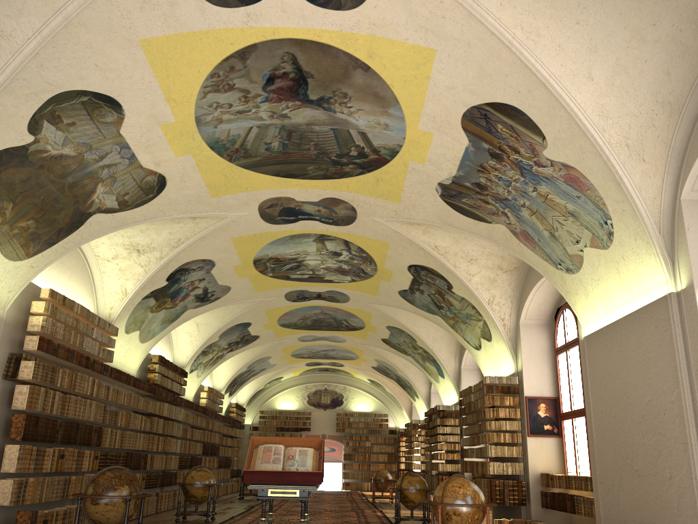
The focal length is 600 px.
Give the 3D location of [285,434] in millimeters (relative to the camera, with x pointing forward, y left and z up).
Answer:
(39099, 4123, -10353)

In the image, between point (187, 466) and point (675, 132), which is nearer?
point (675, 132)

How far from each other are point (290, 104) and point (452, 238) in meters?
6.03

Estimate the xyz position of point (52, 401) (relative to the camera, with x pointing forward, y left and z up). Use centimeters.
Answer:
(1233, 606, -260)

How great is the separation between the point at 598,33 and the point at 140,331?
1468 cm

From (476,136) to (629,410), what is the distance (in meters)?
5.09

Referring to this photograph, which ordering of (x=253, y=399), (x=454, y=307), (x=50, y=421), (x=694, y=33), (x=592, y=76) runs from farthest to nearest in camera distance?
(x=253, y=399)
(x=454, y=307)
(x=50, y=421)
(x=592, y=76)
(x=694, y=33)

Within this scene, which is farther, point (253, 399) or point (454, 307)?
point (253, 399)

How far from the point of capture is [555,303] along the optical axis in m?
15.6

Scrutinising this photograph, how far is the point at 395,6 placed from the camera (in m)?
8.03

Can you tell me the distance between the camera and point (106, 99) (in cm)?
946

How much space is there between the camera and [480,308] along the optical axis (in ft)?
53.9

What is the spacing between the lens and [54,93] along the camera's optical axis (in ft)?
29.1

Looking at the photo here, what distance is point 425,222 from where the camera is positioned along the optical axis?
14016 mm

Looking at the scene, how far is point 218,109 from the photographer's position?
413 inches

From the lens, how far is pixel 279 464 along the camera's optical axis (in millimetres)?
9747

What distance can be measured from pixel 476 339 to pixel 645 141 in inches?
416

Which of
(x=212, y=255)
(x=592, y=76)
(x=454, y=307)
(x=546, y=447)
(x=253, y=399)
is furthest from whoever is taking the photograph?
(x=253, y=399)

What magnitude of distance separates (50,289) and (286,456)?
606 centimetres

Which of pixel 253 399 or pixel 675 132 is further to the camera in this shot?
pixel 253 399

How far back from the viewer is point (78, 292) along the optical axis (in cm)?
1485

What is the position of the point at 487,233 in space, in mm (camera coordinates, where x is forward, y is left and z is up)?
(12889, -2944, 876)

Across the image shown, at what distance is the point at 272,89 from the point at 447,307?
1021 cm
